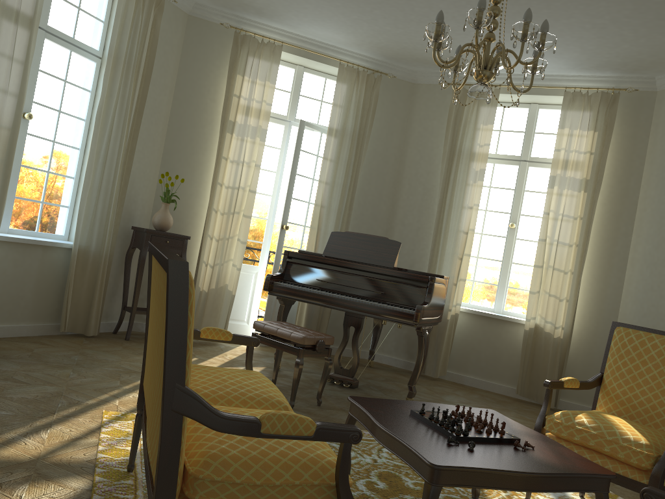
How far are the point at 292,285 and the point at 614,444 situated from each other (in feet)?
10.1

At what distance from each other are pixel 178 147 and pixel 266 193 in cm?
120

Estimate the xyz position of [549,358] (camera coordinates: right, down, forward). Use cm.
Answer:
(228, 115, 606)

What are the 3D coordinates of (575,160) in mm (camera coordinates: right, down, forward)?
(2600, -950, 6174)

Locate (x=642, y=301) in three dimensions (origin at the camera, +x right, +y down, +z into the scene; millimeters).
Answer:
(3109, 518, 5774)

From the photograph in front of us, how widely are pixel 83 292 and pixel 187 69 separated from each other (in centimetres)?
264

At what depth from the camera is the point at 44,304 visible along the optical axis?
17.1ft

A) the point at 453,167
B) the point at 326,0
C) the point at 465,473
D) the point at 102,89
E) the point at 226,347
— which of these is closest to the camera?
the point at 465,473

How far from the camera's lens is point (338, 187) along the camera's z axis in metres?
6.76

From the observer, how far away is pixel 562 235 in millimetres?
6156

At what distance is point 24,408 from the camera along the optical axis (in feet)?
10.8

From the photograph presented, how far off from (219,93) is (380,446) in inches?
170

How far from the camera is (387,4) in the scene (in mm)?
5417

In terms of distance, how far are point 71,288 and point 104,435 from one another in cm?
249

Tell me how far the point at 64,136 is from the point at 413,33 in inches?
143

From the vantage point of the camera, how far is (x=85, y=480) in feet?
8.37

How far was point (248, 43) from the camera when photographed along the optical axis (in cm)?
630

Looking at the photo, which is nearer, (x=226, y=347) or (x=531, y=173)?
(x=226, y=347)

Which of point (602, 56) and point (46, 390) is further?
point (602, 56)

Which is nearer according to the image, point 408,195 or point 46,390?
point 46,390

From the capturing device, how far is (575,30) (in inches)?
207

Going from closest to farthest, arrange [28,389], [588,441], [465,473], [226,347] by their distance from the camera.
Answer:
1. [465,473]
2. [588,441]
3. [28,389]
4. [226,347]

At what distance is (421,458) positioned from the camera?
2.16 metres
